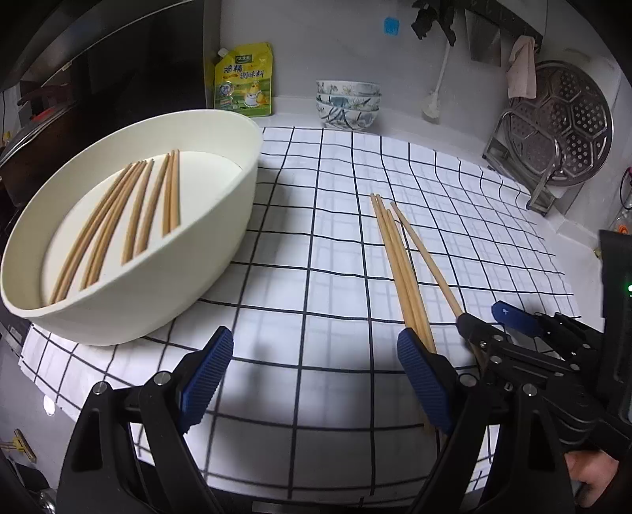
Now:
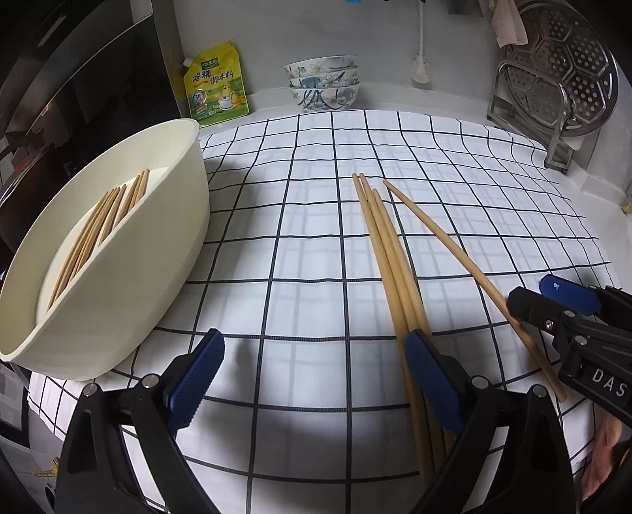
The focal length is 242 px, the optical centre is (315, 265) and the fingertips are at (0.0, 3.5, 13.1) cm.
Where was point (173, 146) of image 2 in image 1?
[214, 137]
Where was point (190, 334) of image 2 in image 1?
[236, 307]
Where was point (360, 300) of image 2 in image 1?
[377, 292]
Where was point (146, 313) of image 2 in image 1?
[192, 290]
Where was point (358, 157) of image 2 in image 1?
[373, 178]
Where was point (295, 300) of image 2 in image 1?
[329, 287]
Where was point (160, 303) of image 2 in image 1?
[206, 281]
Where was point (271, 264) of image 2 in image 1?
[308, 256]
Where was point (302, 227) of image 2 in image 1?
[331, 231]
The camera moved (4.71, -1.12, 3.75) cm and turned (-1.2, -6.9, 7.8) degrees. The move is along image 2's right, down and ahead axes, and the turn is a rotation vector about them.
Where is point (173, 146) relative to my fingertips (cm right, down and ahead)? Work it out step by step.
Same point in image 1: (214, 137)
Lens distortion: too large to triangulate
Depth by eye: about 21.5 cm
Right of the camera: about -16.1 cm
Down from the camera: about -13.5 cm
Offset = (right, down, depth) - fingertips = (-16.1, -13.5, 21.5) - (0.0, 3.5, 13.1) = (-16.1, -17.0, 8.4) cm
Between the fingers? no
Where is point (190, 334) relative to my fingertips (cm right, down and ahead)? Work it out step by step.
Same point in image 1: (236, 307)
Lens distortion: too large to triangulate
Depth by eye: about 13.6 cm
Right of the camera: about -8.0 cm
Down from the camera: about 4.4 cm
Offset = (right, down, depth) - fingertips = (-8.0, 4.4, 13.6) - (0.0, 3.5, 13.1) = (-8.0, 0.9, 0.5) cm
Between the fingers? no
